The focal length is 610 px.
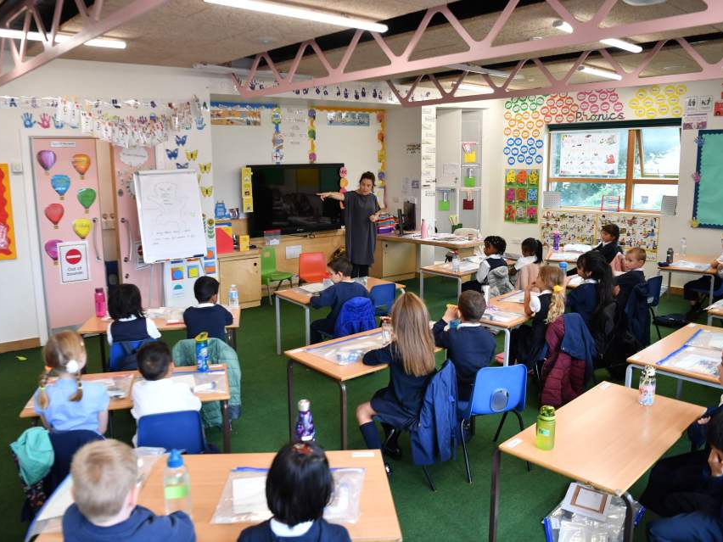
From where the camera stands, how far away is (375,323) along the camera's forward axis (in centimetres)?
537

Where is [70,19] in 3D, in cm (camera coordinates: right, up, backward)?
(-242, 210, -505)

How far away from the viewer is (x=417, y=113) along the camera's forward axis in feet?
31.4

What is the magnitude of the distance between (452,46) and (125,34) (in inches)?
120

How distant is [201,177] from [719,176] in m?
6.87

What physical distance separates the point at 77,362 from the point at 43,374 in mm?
180

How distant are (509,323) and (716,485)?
231 centimetres

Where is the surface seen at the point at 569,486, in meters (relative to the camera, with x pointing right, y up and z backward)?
(1.15, -1.20, -3.40)

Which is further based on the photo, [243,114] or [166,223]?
[243,114]

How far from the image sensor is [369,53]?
6447 mm

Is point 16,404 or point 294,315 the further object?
point 294,315

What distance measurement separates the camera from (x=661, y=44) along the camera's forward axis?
245 inches

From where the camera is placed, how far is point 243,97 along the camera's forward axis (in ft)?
24.5

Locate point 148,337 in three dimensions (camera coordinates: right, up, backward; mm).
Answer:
(-1523, -474, -4347)

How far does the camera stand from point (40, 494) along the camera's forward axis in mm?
2845

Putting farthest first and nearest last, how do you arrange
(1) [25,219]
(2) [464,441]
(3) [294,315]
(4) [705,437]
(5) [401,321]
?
1. (3) [294,315]
2. (1) [25,219]
3. (2) [464,441]
4. (5) [401,321]
5. (4) [705,437]

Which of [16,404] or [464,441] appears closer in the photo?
[464,441]

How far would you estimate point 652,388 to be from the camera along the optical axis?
330 centimetres

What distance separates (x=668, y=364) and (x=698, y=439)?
34.7 inches

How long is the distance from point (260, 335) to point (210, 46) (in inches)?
123

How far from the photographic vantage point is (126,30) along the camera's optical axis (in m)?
5.06

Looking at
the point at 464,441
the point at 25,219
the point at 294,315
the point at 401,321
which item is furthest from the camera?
the point at 294,315

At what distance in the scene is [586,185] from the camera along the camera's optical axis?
33.1 ft
